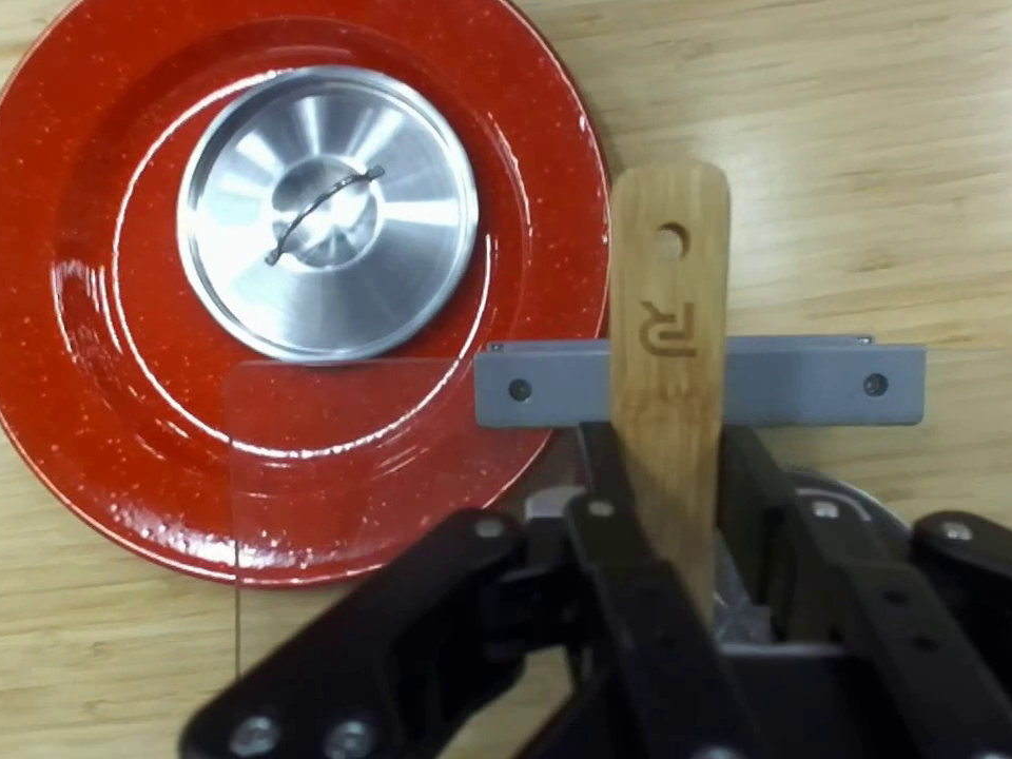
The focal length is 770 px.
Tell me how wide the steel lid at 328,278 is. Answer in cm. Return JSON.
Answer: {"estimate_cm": 12.0}
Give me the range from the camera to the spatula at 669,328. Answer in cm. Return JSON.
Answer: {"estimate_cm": 15.9}
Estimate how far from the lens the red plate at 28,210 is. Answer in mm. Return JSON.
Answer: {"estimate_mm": 305}
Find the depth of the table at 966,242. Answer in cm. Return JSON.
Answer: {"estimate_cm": 29.3}
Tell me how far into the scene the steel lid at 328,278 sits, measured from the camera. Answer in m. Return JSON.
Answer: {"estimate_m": 0.305}
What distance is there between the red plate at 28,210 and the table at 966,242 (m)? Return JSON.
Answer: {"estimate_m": 0.363}
